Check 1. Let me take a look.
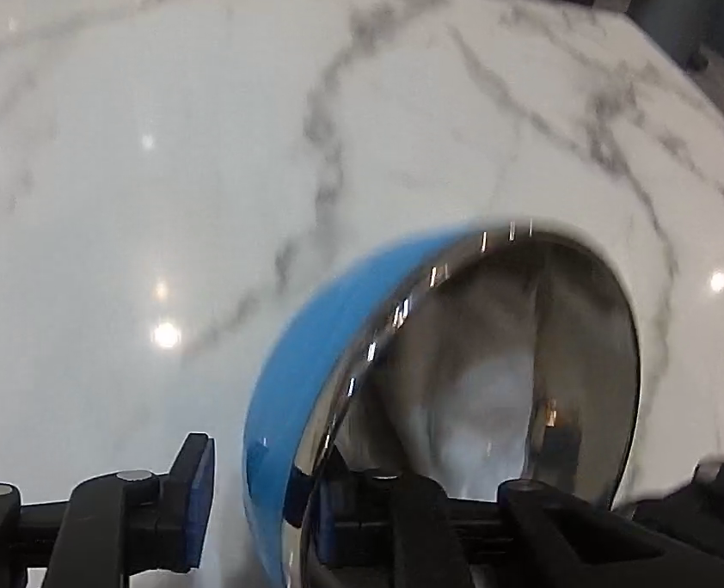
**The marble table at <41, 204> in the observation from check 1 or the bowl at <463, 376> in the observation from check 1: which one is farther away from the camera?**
The marble table is further away.

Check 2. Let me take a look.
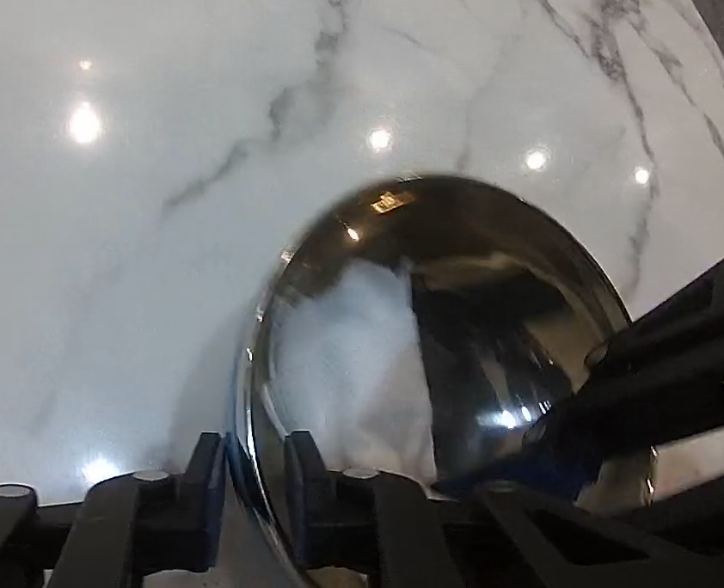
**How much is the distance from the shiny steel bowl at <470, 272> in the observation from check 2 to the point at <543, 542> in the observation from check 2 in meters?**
0.14 m or so.

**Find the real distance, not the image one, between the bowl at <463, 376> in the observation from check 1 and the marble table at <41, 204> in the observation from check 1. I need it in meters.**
roughly 0.19 m

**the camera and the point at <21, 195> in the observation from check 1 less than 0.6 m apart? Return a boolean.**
true

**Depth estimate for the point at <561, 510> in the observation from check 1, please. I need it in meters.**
Approximately 0.09 m.

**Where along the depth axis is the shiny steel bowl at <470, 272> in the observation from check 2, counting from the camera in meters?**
The shiny steel bowl at <470, 272> in the observation from check 2 sits about 0.22 m away.

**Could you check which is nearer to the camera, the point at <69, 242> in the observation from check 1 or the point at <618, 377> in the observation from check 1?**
The point at <618, 377> in the observation from check 1, by the look of it.

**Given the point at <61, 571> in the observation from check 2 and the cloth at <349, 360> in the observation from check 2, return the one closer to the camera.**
It's the point at <61, 571> in the observation from check 2.

